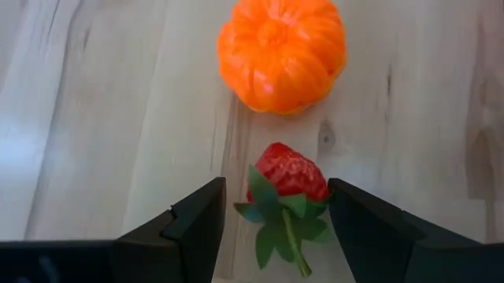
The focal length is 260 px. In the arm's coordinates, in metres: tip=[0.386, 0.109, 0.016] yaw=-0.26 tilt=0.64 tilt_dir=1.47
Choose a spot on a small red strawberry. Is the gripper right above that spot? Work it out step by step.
Small red strawberry: at (290, 173)
Spot straight below the gripper: (277, 188)
Gap right in the picture ≈ 0.005 m
Gap up in the picture ≈ 0.003 m
Picture right, in the arm's axes = (cos(yaw), sin(yaw)) = (cos(-0.26), sin(-0.26)) = (0.966, -0.257)
Picture up, in the arm's axes = (-sin(yaw), cos(yaw)) = (0.257, 0.966)
Move = gap right × picture right + gap up × picture up = 0.005 × (0.966, -0.257) + 0.003 × (0.257, 0.966) = (0.006, 0.002) m
Target = tip + move = (0.386, 0.109) + (0.006, 0.002) = (0.392, 0.111) m
Length of the move = √(0.006² + 0.002²) = 0.006 m
Lined up (within 0.02 m)? 0.006 < 0.02, so yes
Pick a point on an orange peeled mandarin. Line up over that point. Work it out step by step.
Orange peeled mandarin: at (281, 51)
Spot straight below the gripper: (277, 188)
Gap right in the picture ≈ 0.004 m
Gap up in the picture ≈ 0.046 m
Picture right, in the arm's axes = (cos(yaw), sin(yaw)) = (cos(-0.26), sin(-0.26)) = (0.966, -0.257)
Picture up, in the arm's axes = (-sin(yaw), cos(yaw)) = (0.257, 0.966)
Move = gap right × picture right + gap up × picture up = 0.004 × (0.966, -0.257) + 0.046 × (0.257, 0.966) = (0.016, 0.043) m
Target = tip + move = (0.386, 0.109) + (0.016, 0.043) = (0.402, 0.152) m
Length of the move = √(0.016² + 0.043²) = 0.046 m
Lined up before the move (within 0.02 m)? 0.046 ≥ 0.02, so no
